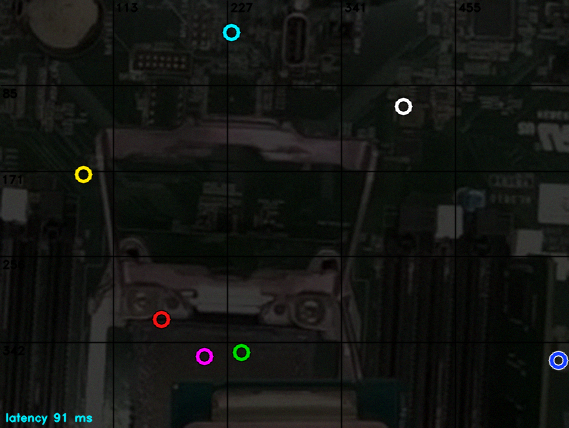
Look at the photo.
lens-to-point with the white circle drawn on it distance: 8.7 inches
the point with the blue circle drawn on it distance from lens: 9.0 inches
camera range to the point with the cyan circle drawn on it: 8.7 inches
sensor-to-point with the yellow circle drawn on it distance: 8.6 inches
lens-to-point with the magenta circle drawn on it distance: 8.5 inches
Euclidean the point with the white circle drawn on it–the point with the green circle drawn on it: 3.3 inches
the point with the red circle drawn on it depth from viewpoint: 8.5 inches
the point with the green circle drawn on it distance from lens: 8.6 inches
